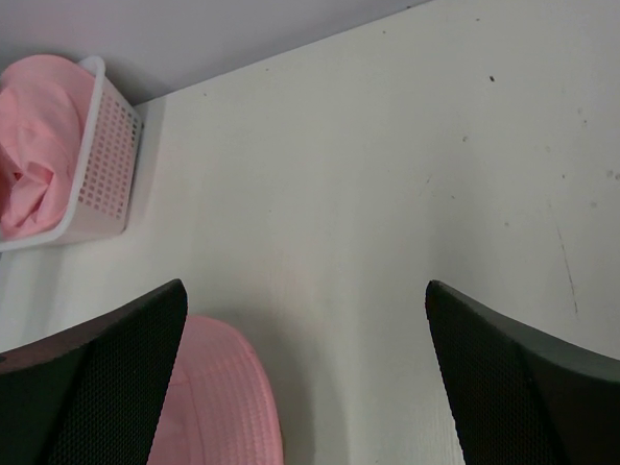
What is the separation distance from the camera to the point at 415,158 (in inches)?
15.67

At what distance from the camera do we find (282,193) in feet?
1.528

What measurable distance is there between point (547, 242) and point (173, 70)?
532 mm

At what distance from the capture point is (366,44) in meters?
0.469

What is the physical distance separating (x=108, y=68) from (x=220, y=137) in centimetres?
21.5

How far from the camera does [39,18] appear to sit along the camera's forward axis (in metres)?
0.509

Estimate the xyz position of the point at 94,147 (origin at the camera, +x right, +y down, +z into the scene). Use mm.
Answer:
(-275, -109, 520)

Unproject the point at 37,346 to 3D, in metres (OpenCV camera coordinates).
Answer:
(-0.059, 0.025, 0.087)

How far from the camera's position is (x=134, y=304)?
0.116m

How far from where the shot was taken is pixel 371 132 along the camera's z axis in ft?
1.416

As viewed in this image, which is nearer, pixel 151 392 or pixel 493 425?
pixel 493 425

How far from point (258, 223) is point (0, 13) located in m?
0.416

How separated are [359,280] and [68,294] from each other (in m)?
0.468

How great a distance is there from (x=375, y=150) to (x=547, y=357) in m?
0.362

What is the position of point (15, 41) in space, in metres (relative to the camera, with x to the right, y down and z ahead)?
(-0.397, -0.258, 0.550)

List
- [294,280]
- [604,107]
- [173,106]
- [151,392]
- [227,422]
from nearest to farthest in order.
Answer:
1. [151,392]
2. [227,422]
3. [604,107]
4. [294,280]
5. [173,106]

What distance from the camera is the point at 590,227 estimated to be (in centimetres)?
31.0

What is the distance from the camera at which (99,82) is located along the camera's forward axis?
536 mm

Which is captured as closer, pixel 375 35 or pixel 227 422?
pixel 227 422

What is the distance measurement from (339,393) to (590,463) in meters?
0.322

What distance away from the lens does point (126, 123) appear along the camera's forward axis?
59.3 cm

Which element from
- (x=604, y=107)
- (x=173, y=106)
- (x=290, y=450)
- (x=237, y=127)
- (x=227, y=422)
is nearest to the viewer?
(x=227, y=422)
